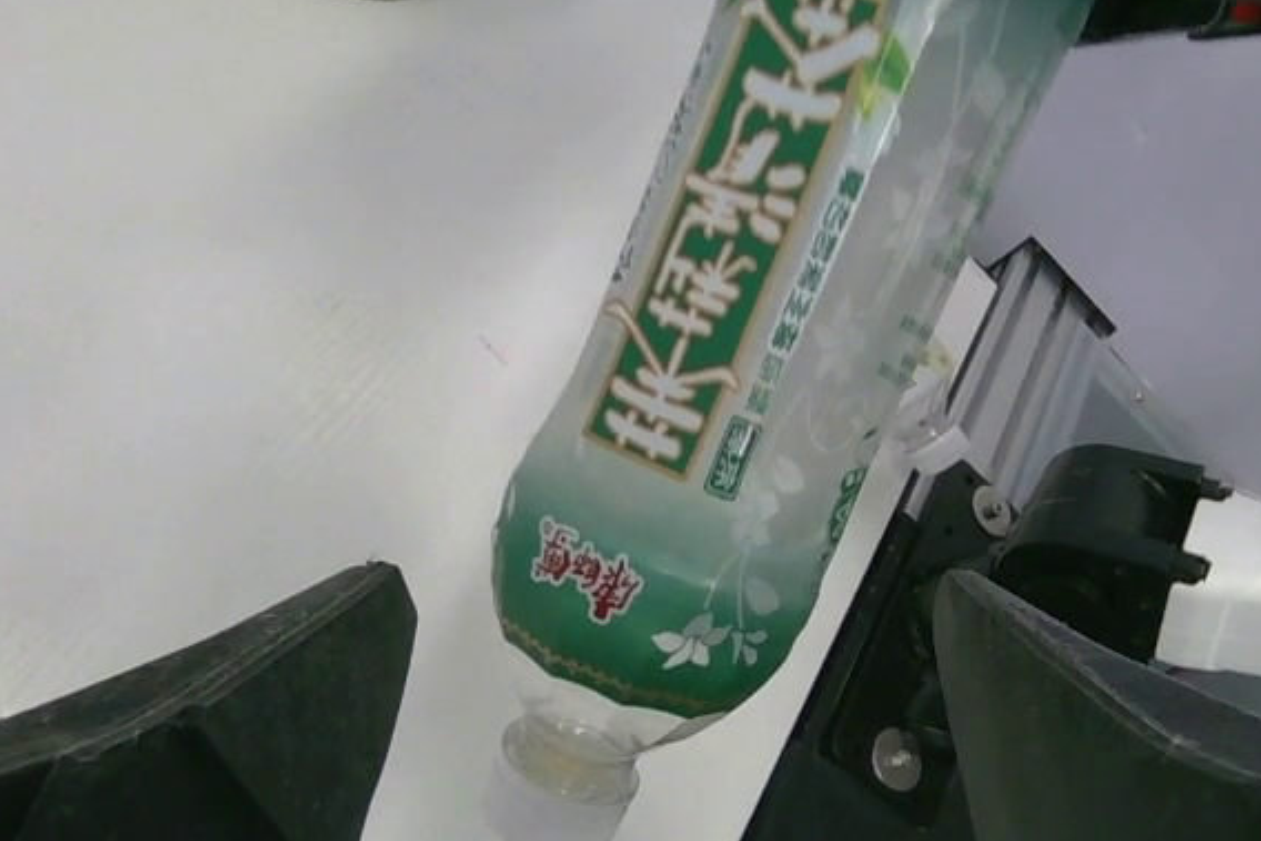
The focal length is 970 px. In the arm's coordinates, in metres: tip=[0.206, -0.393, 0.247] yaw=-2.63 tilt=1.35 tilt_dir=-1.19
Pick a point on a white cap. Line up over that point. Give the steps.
White cap: at (558, 828)
Going straight down, the gripper lands at: (596, 625)
Error right in the image ~ 0.012 m, ignoring height (the point only appears left of the landing spot because of the viewpoint)
Error up in the image ~ -0.031 m
Image right, in the arm's axes = (cos(yaw), sin(yaw)) = (cos(-2.63), sin(-2.63)) = (-0.872, -0.490)
Image up, in the arm's axes = (-sin(yaw), cos(yaw)) = (0.490, -0.872)
Move = error right * image right + error up * image up = 0.012 * (-0.872, -0.490) + (-0.031) * (0.490, -0.872) = (-0.026, 0.021) m
Goal = tip + move = (0.206, -0.393) + (-0.026, 0.021) = (0.180, -0.372) m
Length of the move = sqrt((-0.026)**2 + 0.021**2) = 0.033 m
Lined up before moving (within 0.02 m)? 0.033 >= 0.02, so no
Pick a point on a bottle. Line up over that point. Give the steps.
Bottle: at (878, 56)
Going straight down, the gripper lands at: (596, 625)
Error right in the image ~ 0.010 m
Error up in the image ~ 0.076 m
Image right, in the arm's axes = (cos(yaw), sin(yaw)) = (cos(-2.63), sin(-2.63)) = (-0.872, -0.490)
Image up, in the arm's axes = (-sin(yaw), cos(yaw)) = (0.490, -0.872)
Move = error right * image right + error up * image up = 0.010 * (-0.872, -0.490) + 0.076 * (0.490, -0.872) = (0.029, -0.071) m
Goal = tip + move = (0.206, -0.393) + (0.029, -0.071) = (0.235, -0.464) m
Length of the move = sqrt(0.029**2 + (-0.071)**2) = 0.077 m
Lined up before moving (within 0.02 m)? 0.077 >= 0.02, so no
